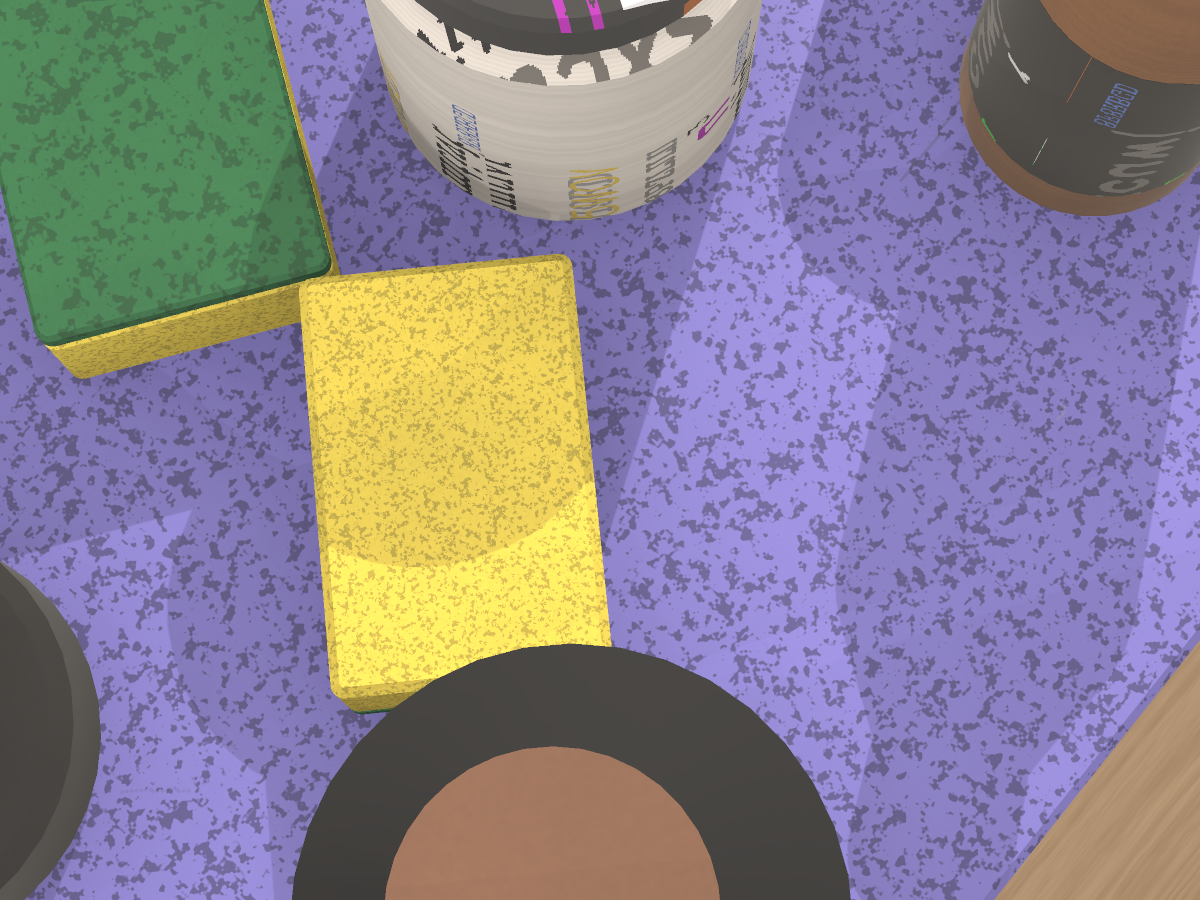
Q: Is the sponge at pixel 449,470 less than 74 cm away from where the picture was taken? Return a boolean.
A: true
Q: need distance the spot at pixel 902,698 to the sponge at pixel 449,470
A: Close to 11.0 cm.
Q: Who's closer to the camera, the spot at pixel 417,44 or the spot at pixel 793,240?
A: Should be the spot at pixel 417,44.
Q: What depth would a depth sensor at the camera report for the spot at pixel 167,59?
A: It's about 51.3 cm away.
